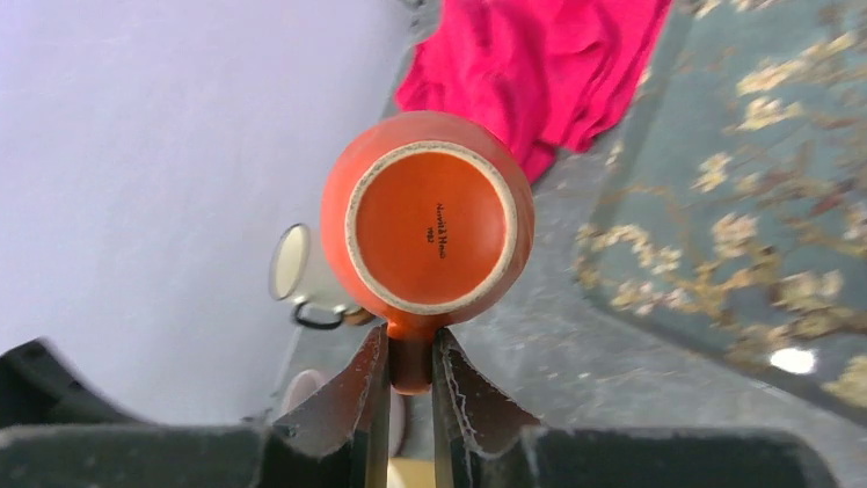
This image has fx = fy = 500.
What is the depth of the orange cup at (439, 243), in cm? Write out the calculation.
True size ≈ 5.0 cm
Opposite edges: (377, 124), (477, 315)
Size in the image = sqrt((477 - 377)^2 + (315 - 124)^2) = 216 px
Depth = focal length * true size / size in the image = 500 * 5.0 / 216 = 11.6 cm
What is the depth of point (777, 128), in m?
0.285
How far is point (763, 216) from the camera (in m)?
0.280
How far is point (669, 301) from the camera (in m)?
0.313
